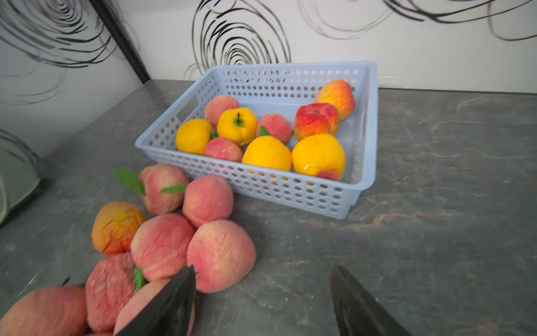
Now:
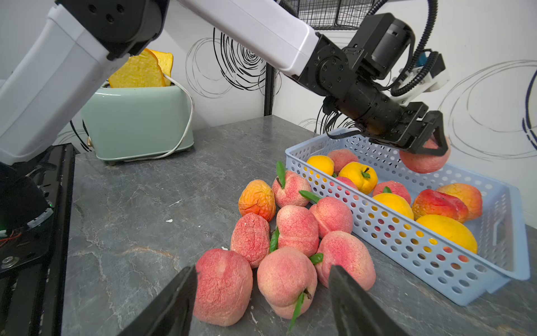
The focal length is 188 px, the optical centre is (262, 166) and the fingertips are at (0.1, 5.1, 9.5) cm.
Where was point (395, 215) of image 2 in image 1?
[259, 170]
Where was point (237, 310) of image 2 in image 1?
out of view
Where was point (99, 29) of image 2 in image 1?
out of view
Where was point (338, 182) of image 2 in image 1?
[198, 158]
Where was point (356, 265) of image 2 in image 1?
[217, 266]
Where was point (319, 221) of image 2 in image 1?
[190, 217]
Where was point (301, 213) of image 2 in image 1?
[153, 231]
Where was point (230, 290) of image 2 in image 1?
out of view
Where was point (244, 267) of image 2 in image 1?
out of view
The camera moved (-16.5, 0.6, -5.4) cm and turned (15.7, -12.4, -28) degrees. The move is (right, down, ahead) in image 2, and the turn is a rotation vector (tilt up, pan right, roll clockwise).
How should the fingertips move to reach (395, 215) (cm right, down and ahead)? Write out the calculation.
Match in image 1: (259, 170)
Lens distortion: small
With the camera's turn undone = (259, 170) rotated by (-15.7, 12.4, 28) degrees = (285, 230)
Shift in x = 285 − 395 = -110 px
Pixels from centre = 285 − 262 = 23 px
Depth = (focal length × move right − pixels from centre × move ahead) / shift = (188 × (-16.5) − 23 × (-5.4)) / (-110) = (-3102 − (-124.2)) / (-110) = -2977.8 / (-110) = 27.1 cm
Right of the camera ≈ 19.3 cm
Down from the camera ≈ 6.5 cm
Offset = (right, down, depth) − fingertips = (19.3, 6.5, 27.1) − (0.1, 5.1, 9.5) = (19.2, 1.4, 17.6) cm
Between the fingers? no
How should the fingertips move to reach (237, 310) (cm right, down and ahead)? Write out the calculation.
Match in image 1: out of view, so can't triangulate
Estimated depth ≈ 19.5 cm
Right of the camera ≈ -2.6 cm
Down from the camera ≈ 13.9 cm
Offset = (right, down, depth) − fingertips = (-2.6, 13.9, 19.5) − (0.1, 5.1, 9.5) = (-2.7, 8.8, 10.0) cm
Between the fingers? no
